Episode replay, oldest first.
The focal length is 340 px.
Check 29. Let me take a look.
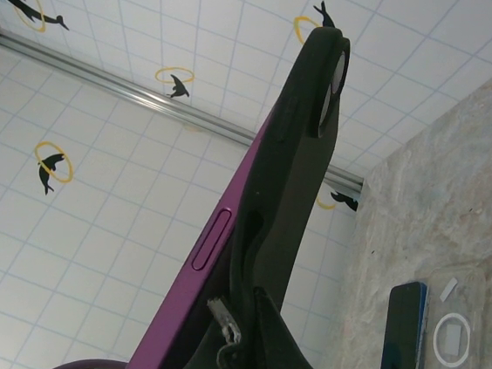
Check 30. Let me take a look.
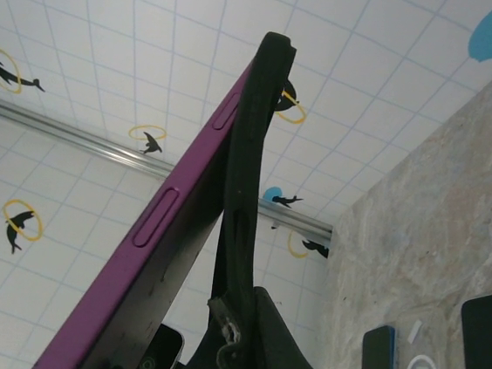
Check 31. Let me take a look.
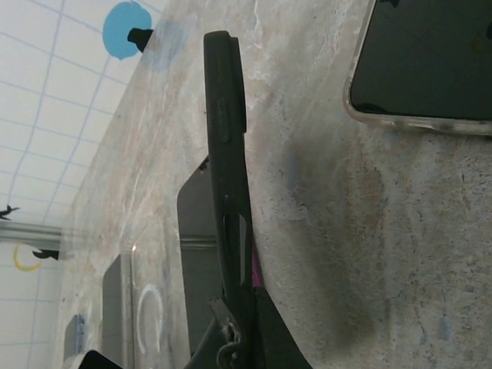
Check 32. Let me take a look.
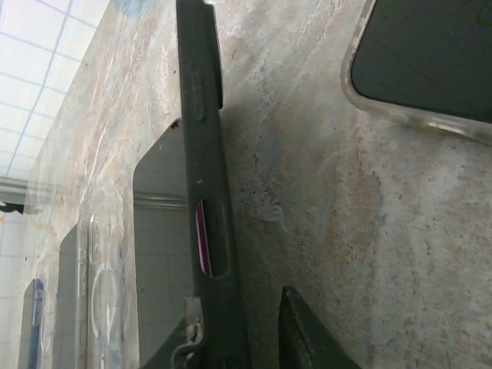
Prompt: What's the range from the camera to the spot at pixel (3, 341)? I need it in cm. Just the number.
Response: 64.1

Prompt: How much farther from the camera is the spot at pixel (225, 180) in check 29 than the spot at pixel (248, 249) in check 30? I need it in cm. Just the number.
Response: 71.9

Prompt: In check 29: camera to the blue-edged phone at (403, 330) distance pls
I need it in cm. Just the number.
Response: 42.9

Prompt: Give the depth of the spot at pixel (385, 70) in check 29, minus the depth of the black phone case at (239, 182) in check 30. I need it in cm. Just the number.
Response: 46.1

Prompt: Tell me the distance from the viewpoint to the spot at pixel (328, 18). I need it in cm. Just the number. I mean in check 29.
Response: 50.5

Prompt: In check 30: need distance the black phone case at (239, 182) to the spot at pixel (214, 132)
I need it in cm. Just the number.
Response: 1.9

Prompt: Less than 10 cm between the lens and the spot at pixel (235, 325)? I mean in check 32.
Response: yes

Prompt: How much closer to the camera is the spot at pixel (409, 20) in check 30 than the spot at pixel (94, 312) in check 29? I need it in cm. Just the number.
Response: 22.1

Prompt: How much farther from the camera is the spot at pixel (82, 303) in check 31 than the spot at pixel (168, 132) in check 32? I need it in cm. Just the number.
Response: 28.9

